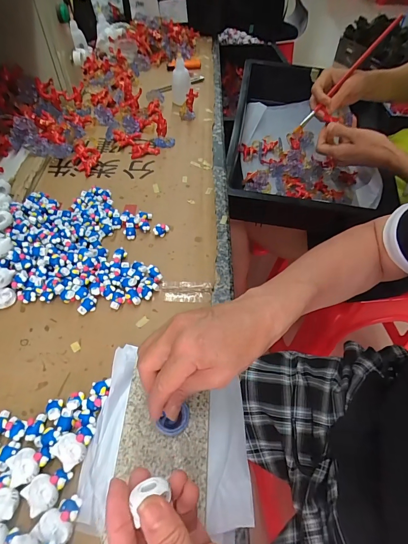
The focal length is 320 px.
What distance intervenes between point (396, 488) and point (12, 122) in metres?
0.672

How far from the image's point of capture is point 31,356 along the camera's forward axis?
0.332m

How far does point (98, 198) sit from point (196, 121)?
0.920 ft

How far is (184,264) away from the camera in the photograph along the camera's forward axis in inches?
16.24

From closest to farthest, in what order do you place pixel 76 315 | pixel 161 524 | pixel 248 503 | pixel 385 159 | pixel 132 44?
pixel 161 524 → pixel 248 503 → pixel 76 315 → pixel 385 159 → pixel 132 44

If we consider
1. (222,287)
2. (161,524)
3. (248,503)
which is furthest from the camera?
(222,287)

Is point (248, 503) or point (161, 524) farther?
point (248, 503)

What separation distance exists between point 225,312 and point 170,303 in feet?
0.427

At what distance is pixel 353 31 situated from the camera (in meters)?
2.207

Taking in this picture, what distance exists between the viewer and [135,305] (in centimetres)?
36.8

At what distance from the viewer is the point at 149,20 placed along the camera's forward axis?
30.69 inches

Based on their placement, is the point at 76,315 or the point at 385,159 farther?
the point at 385,159

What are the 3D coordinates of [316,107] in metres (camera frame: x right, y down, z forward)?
(0.202, -0.296, 0.577)

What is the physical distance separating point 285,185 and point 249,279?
0.768 meters

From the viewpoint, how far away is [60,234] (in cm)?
40.3

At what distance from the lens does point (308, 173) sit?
2.162 ft

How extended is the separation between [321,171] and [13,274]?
2.013ft

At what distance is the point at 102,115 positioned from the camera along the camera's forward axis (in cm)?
59.6

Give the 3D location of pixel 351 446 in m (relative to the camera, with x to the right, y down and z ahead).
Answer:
(0.168, 0.199, 0.365)

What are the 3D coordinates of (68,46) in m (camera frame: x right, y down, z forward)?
(-0.249, -0.414, 0.588)

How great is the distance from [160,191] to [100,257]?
0.156 meters

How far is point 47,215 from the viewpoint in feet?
1.435
